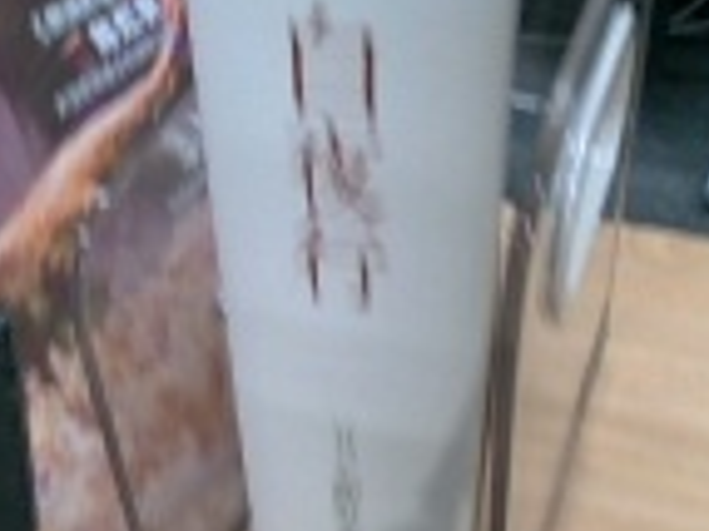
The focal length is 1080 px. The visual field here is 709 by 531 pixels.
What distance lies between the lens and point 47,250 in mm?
254

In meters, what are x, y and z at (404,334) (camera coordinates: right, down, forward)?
(0.007, 0.010, 0.152)

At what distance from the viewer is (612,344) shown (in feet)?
1.119

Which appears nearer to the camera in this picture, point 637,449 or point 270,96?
point 270,96

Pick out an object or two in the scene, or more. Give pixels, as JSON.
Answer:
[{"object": "clear bookend", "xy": [582, 161]}]

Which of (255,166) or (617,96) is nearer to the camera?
(255,166)

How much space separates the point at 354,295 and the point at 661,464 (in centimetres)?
18.2

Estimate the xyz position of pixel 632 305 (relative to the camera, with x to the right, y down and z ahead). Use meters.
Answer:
(0.092, 0.014, 0.355)

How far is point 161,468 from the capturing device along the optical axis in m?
0.234

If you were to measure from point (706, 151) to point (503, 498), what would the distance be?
5.017ft

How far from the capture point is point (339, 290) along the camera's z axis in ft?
0.484

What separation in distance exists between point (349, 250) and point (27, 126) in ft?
0.451

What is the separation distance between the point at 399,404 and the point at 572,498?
15.0 cm

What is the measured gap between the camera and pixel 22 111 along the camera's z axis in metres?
0.255

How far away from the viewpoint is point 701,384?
32.4 centimetres

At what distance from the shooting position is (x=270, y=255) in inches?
5.83

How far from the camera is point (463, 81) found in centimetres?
13.4

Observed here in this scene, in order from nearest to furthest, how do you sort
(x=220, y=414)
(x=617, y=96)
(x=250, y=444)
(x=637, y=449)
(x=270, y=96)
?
(x=270, y=96) → (x=250, y=444) → (x=617, y=96) → (x=220, y=414) → (x=637, y=449)
